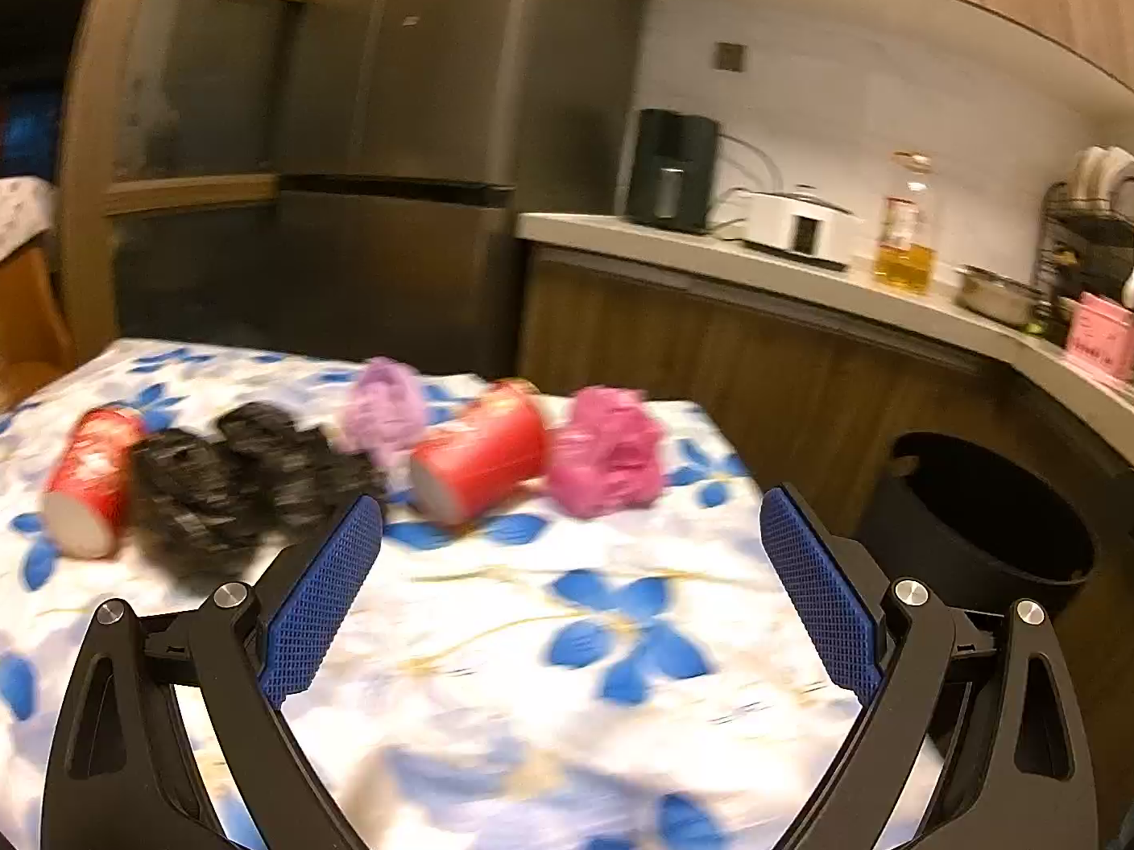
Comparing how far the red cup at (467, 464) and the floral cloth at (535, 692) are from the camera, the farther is the red cup.
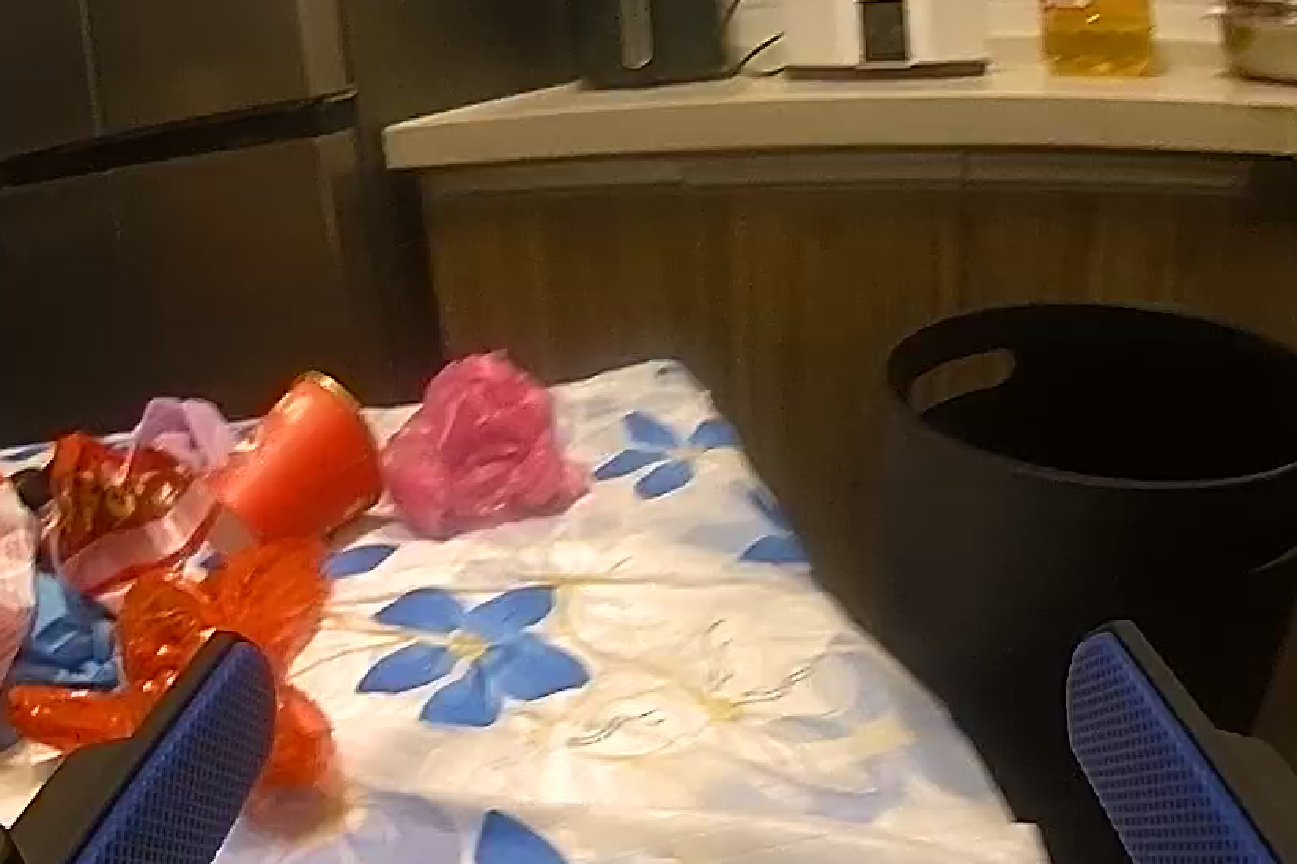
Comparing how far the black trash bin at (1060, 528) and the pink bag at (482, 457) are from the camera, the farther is the pink bag.
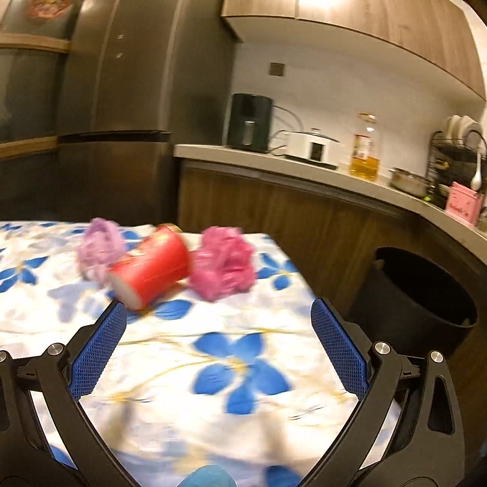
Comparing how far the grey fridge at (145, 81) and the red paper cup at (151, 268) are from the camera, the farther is the grey fridge.
